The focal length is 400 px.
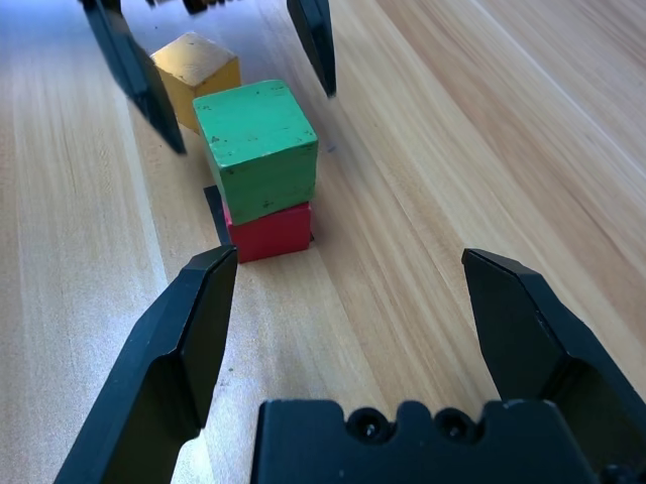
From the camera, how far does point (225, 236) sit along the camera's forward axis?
0.218 m

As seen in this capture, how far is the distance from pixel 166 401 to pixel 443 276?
6.55 inches

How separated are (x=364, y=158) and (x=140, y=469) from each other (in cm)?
21.3

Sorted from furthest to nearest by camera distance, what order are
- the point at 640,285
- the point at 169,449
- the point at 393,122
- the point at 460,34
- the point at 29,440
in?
the point at 460,34 > the point at 393,122 > the point at 640,285 > the point at 29,440 > the point at 169,449

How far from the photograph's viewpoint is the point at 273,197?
17.0cm

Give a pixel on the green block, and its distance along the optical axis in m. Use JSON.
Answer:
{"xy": [256, 146], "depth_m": 0.148}

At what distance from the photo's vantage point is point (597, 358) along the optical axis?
0.079 meters

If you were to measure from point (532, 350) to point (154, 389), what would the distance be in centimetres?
8.2

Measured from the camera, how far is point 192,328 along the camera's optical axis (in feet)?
0.278

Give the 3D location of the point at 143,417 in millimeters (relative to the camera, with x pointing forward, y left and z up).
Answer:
(71, 31, -32)

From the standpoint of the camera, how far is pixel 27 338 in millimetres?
184

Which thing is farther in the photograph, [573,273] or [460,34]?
[460,34]

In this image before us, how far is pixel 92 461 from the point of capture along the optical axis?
6.0 cm

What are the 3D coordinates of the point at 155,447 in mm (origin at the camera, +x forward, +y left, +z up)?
(75, 31, -39)

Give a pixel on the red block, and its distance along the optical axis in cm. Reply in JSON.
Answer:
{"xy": [268, 232], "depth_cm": 19.2}

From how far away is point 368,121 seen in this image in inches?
10.58

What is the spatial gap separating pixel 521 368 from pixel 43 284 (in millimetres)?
212

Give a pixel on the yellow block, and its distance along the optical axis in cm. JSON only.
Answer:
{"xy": [196, 76], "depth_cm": 22.5}

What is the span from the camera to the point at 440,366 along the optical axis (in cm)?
18.9

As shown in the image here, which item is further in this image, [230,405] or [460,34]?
[460,34]
